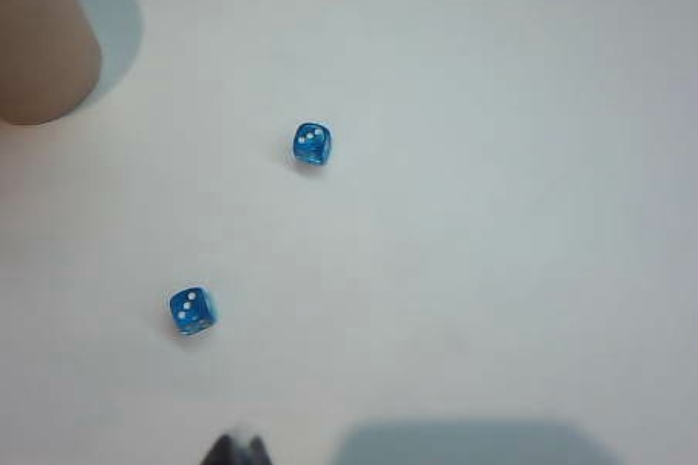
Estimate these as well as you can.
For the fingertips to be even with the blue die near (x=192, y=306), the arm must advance 11.0 cm.
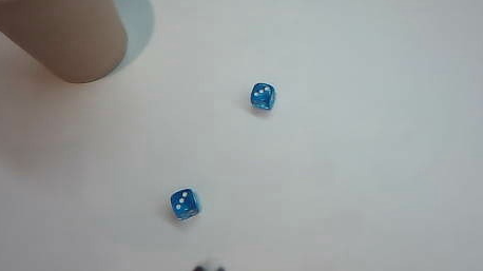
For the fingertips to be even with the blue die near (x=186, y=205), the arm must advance 11.4 cm.
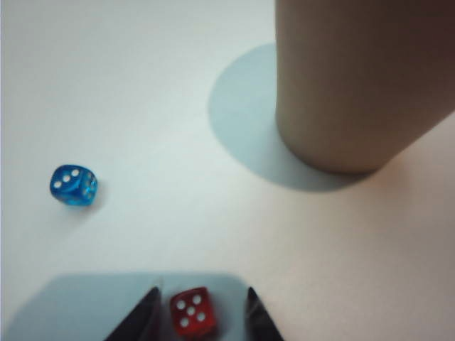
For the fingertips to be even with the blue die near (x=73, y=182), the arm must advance 3.0 cm.
